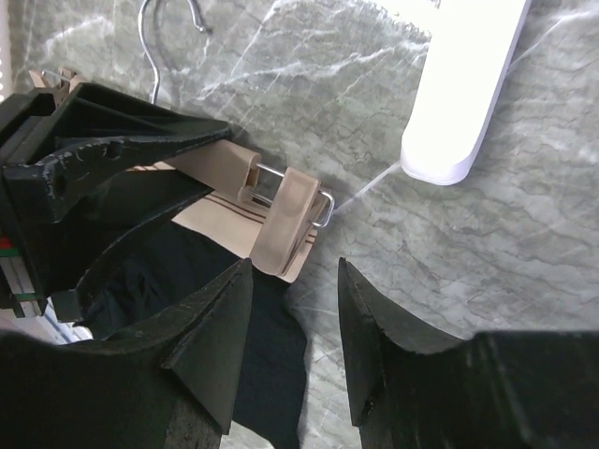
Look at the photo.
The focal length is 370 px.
* **nearer item, the spot at <286, 238> vs the spot at <311, 340>:** spot at <286, 238>
* **true distance the spot at <126, 33> to the spot at <311, 340> (mm):** 249
* **measured depth of the spot at <293, 307> (mm):** 248
* **camera depth of the spot at <524, 250> (mm):** 166
